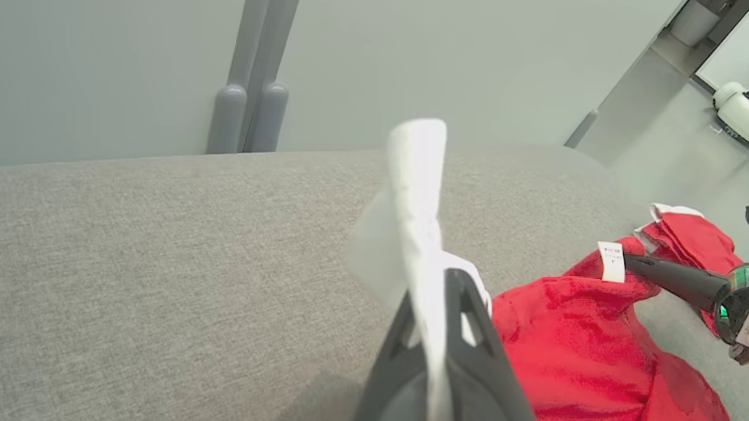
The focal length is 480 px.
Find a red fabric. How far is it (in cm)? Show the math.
Position in the image: (688, 237)
Endpoints: (645, 227), (734, 251)
Apparent size = √((734 − 645)² + (251 − 227)²) = 92 px
Real size ≈ 10.9 cm
Distance = focal length × real size ÷ apparent size = 480 × 10.9 ÷ 92 = 56.9 cm
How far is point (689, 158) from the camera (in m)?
2.487
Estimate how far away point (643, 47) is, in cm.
118.0
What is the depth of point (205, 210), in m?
0.310
